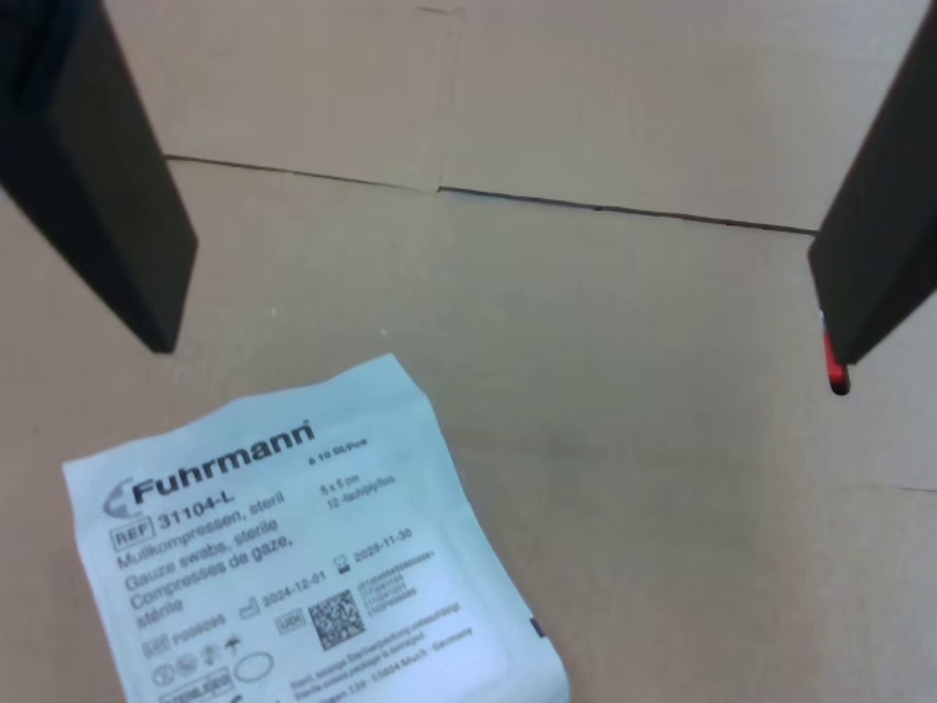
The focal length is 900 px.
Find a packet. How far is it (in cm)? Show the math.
Pixel: (314, 564)
Opposite edges: (109, 644), (479, 526)
Span in the image = sqrt((479 - 109)^2 + (644 - 526)^2) = 388 px
Real span: about 7.0 cm
Depth = focal length * real span / span in the image = 900 * 7.0 / 388 = 16.2 cm
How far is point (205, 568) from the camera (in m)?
0.168
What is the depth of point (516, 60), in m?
0.285
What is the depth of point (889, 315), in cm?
10.3
